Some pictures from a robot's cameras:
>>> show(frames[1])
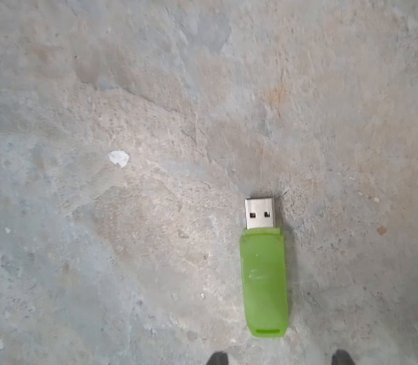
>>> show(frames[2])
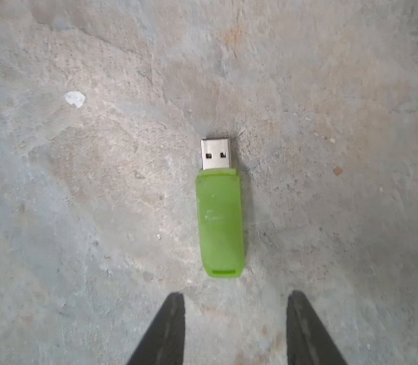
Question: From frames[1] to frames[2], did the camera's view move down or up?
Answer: down

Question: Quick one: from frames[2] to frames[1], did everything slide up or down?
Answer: down

